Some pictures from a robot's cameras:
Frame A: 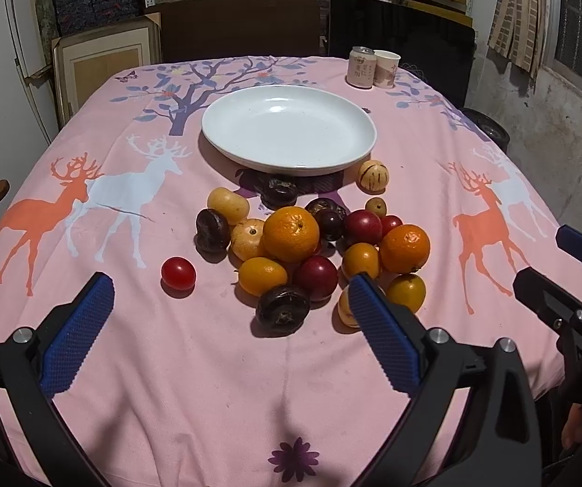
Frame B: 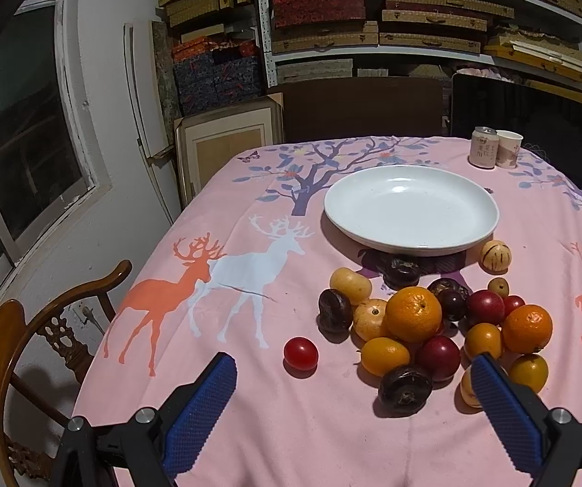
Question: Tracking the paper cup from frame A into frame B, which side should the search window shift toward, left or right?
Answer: right

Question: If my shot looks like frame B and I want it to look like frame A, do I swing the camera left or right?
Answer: right

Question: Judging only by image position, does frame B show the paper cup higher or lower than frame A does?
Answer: lower

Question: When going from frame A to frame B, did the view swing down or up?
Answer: up

